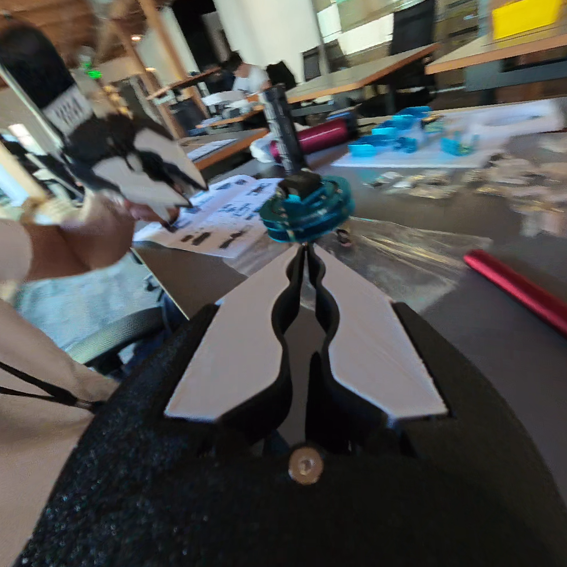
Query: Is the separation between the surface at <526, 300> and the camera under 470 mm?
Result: yes
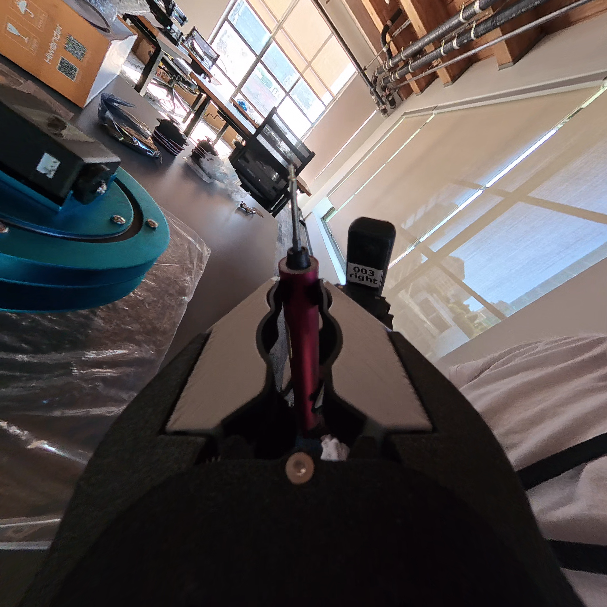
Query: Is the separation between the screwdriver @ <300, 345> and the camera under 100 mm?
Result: no
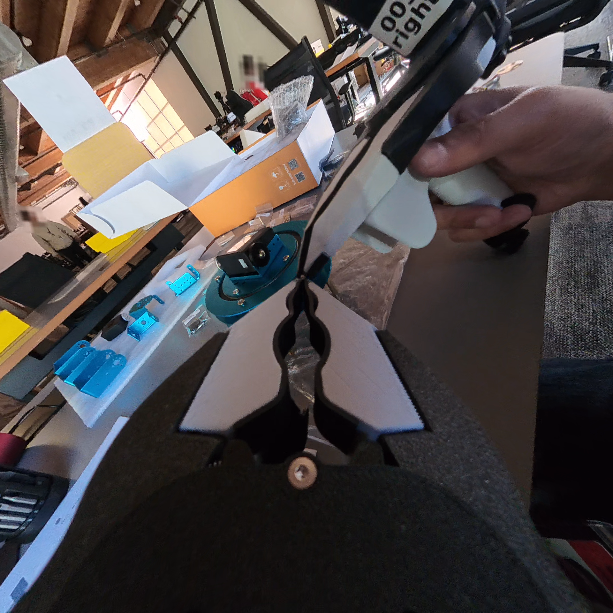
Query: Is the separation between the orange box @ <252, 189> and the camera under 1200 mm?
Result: yes
